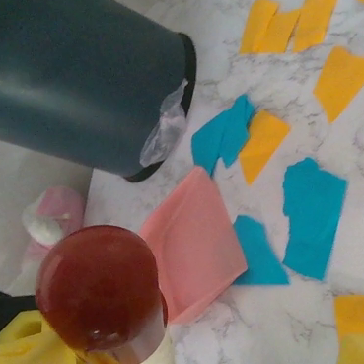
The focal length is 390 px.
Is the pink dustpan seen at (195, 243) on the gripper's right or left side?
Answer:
left
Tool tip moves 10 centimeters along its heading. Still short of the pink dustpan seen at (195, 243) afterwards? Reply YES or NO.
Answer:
YES
